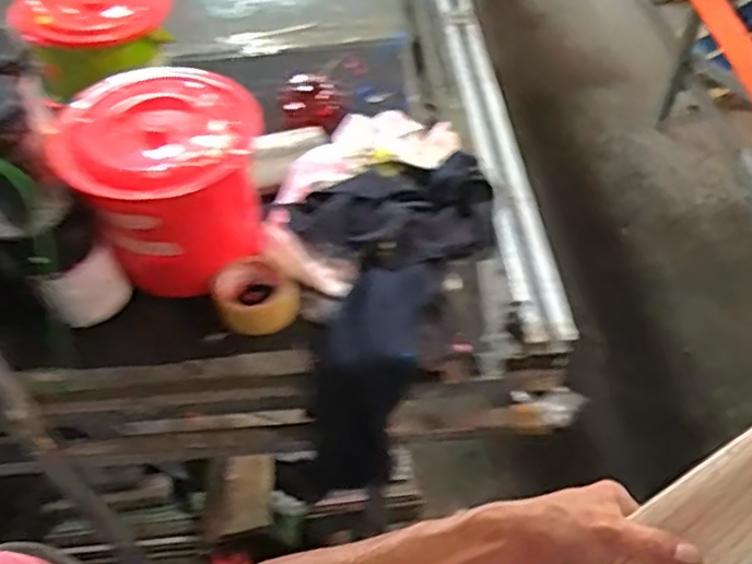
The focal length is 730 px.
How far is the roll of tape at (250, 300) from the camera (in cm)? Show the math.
Opposite edges: (211, 296), (300, 296)
Actual size ≈ 11.3 cm
Size in the image = 300 − 211 = 89 px
Depth = focal length × actual size / size in the image = 730 × 11.3 / 89 = 92.7 cm
